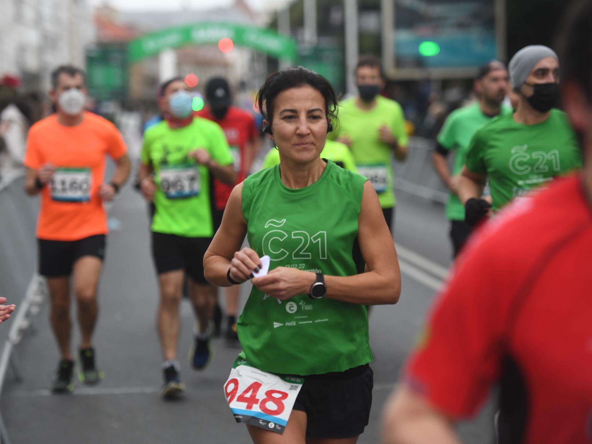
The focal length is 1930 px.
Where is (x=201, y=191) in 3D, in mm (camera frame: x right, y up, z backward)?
(-684, 218, -13927)

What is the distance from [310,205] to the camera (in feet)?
21.8

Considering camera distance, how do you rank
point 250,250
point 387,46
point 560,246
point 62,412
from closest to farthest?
point 560,246 < point 250,250 < point 62,412 < point 387,46

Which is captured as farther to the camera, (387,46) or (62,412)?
(387,46)

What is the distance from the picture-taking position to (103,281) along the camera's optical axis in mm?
21818

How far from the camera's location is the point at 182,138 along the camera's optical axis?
13.9m

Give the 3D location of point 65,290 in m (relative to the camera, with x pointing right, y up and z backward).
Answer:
(-1.58, -0.47, -13.27)

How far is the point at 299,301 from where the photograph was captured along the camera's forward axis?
6625 mm

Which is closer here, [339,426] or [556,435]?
[556,435]

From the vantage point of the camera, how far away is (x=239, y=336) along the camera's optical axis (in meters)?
6.96

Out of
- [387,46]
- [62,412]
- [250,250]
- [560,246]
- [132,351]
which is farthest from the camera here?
[387,46]

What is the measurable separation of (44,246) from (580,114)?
1011 centimetres

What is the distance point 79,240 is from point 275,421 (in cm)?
684

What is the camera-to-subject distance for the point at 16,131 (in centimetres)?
2263

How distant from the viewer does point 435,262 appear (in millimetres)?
23195

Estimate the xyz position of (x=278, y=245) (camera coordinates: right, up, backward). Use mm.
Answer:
(-60, -79, -6566)

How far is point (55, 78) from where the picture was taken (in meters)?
14.0

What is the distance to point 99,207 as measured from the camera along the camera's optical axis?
13533 mm

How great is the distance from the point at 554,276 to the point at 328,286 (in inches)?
125

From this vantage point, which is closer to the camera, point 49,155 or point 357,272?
point 357,272

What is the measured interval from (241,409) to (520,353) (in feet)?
10.8

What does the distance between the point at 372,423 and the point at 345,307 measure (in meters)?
5.10

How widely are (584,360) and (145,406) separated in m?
9.46
